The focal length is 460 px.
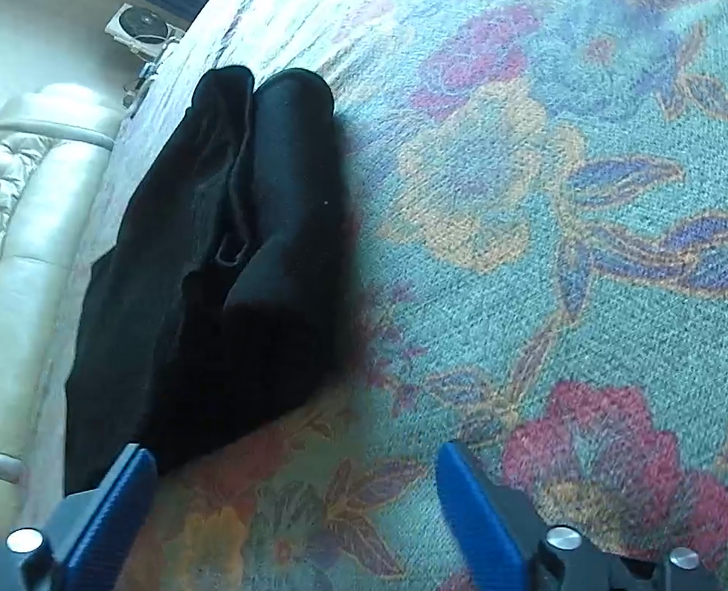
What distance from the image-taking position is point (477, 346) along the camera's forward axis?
0.442ft

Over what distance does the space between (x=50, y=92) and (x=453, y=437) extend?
2.317m

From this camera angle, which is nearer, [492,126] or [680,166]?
[680,166]

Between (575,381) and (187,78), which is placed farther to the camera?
(187,78)

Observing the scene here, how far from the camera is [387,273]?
17.6 centimetres

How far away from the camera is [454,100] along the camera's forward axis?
179 mm

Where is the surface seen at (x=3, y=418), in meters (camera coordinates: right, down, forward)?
(-0.967, 0.321, 0.932)

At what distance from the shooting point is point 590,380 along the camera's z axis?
0.104 metres

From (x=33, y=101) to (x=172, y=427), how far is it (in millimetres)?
2084

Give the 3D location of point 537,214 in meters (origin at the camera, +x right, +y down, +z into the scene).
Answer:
(0.053, -0.025, 0.133)

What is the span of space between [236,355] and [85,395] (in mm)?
192

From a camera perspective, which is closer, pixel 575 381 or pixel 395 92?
pixel 575 381

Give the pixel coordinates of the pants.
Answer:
(220,263)

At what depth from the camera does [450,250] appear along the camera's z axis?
0.156 m

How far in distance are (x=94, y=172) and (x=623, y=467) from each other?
6.080 ft

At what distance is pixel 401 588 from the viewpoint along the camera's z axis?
0.120 meters

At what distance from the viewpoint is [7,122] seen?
1.417 meters

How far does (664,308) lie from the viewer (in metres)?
0.095
